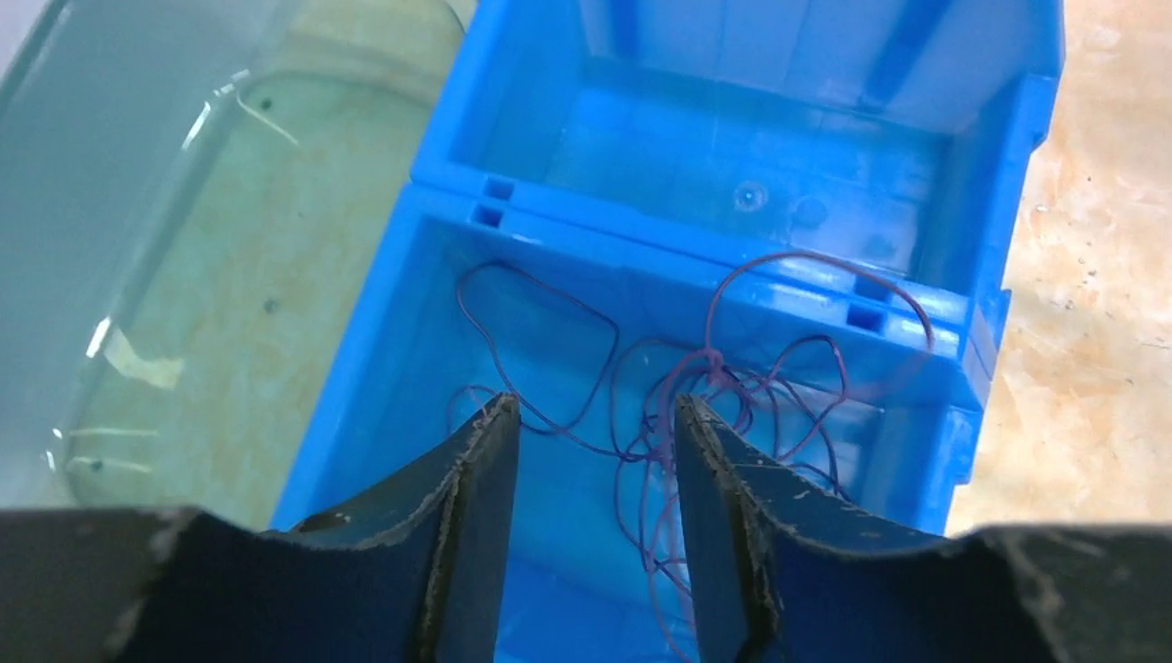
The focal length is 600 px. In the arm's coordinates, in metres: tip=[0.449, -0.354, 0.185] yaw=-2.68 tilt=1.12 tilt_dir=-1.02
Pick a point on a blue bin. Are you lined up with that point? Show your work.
Blue bin: at (412, 352)
Spot straight below the gripper: (655, 443)
Gap right in the picture ≈ -0.089 m
Gap up in the picture ≈ 0.032 m
Picture right, in the arm's axes = (cos(yaw), sin(yaw)) = (cos(-2.68), sin(-2.68)) = (-0.895, -0.445)
Picture up, in the arm's axes = (-sin(yaw), cos(yaw)) = (0.445, -0.895)
Move = gap right × picture right + gap up × picture up = -0.089 × (-0.895, -0.445) + 0.032 × (0.445, -0.895) = (0.094, 0.011) m
New position = tip + move = (0.449, -0.354) + (0.094, 0.011) = (0.543, -0.343) m
Distance to move = √(0.094² + 0.011²) = 0.095 m
Lined up (within 0.02 m)? 0.095 ≥ 0.02, so no
